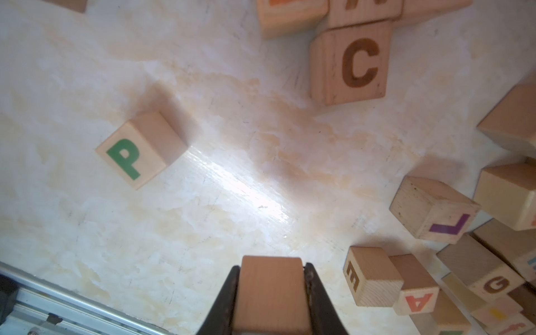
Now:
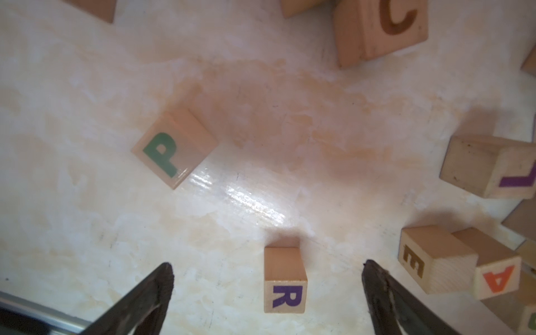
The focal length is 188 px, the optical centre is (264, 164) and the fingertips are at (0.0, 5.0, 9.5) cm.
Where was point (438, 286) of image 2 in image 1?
[367, 300]
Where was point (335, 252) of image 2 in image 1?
[288, 257]
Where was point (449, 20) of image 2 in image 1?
[419, 70]
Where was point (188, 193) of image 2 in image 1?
[155, 188]
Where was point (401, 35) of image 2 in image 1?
[360, 88]
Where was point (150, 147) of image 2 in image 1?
[113, 150]
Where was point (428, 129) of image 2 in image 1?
[385, 166]
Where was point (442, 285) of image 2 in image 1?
[370, 301]
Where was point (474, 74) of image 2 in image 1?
[434, 124]
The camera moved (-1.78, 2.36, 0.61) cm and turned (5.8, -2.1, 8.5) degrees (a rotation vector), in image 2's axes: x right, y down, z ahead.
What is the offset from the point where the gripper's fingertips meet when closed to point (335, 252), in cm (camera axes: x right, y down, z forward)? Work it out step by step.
In image 1: (288, 257)
Lens distortion: small
With the camera's turn undone = (288, 257) rotated by (-5.8, 2.1, -8.5) degrees = (312, 277)
Parallax in y = 277 - 252 = 25 px
Pixels from centre = 277 - 164 = 113 px
Depth = (focal length * move down - pixels from centre * move ahead) / parallax = (188 * 2.36 - 113 * 0.61) / 25 = (443.68 - 68.93) / 25 = 374.75 / 25 = 15.0 cm
Right of the camera ~ 5.7 cm
Down from the camera ~ 6.6 cm
Offset = (right, down, depth) - fingertips = (5.7, 6.6, 15.0) - (0.0, 5.0, 9.5) = (5.7, 1.6, 5.5) cm
Between the fingers? no
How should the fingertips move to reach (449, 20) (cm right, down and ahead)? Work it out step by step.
In image 1: (419, 70)
Lens distortion: small
With the camera's turn undone = (419, 70) rotated by (-5.8, 2.1, -8.5) degrees = (409, 69)
Parallax in y = 69 - 20 = 49 px
Pixels from centre = 69 - 164 = -95 px
Depth = (focal length * move down - pixels from centre * move ahead) / parallax = (188 * 2.36 - (-95) * 0.61) / 49 = (443.68 - (-57.95)) / 49 = 501.63 / 49 = 10.2 cm
Right of the camera ~ 10.1 cm
Down from the camera ~ -7.3 cm
Offset = (right, down, depth) - fingertips = (10.1, -7.3, 10.2) - (0.0, 5.0, 9.5) = (10.1, -12.3, 0.7) cm
Between the fingers? no
